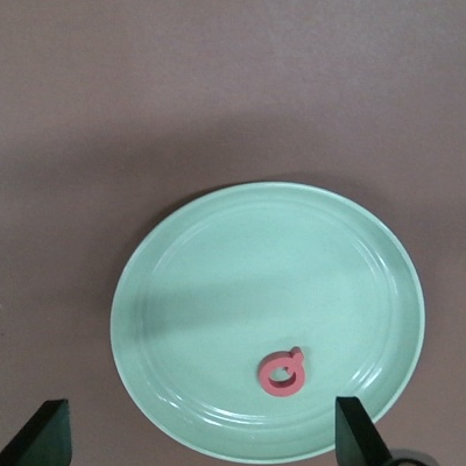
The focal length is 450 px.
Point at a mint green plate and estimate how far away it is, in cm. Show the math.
Position in the image: (241, 275)
Opposite edges: (110, 323), (424, 323)
Apparent size = 424 - 110 = 314 px
Physical size ≈ 20.0 cm
Depth = focal length · physical size / apparent size = 450 · 20.0 / 314 = 28.7 cm
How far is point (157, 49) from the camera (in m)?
0.26
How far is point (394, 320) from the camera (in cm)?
29.6
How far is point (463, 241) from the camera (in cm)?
29.1
